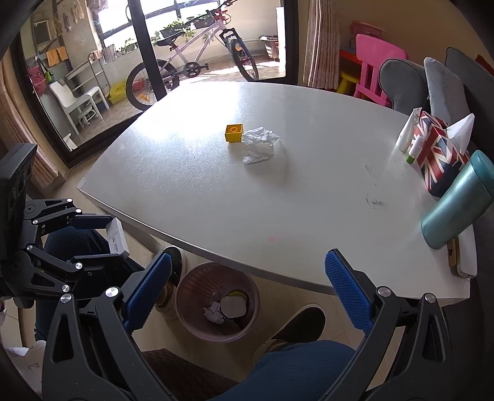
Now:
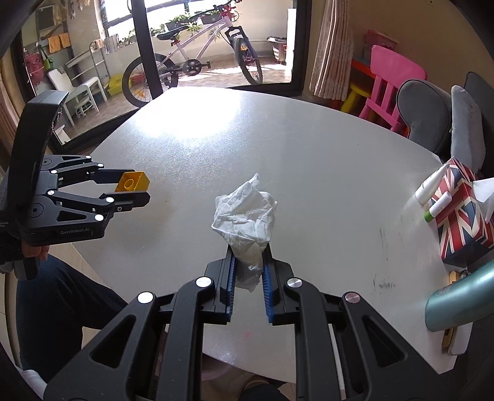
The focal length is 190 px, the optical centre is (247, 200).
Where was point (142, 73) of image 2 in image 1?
[143, 79]
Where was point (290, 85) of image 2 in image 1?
[285, 79]
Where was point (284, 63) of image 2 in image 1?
[277, 60]
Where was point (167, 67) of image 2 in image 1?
[168, 71]
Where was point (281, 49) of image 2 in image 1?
[273, 46]
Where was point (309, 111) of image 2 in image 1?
[301, 92]
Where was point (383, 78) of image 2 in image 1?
[369, 64]
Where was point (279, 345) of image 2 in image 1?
[298, 246]
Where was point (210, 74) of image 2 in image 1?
[208, 76]
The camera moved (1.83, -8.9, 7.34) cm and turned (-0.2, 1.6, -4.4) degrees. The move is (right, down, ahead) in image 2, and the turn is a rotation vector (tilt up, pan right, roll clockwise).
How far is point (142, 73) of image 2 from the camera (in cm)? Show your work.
Same point in image 1: (143, 79)
Lens distortion: too large to triangulate
Depth by eye ≈ 112.4 cm
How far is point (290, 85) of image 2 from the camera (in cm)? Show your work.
Same point in image 1: (285, 79)
Lens distortion: too large to triangulate
Depth by eye ≈ 130.2 cm
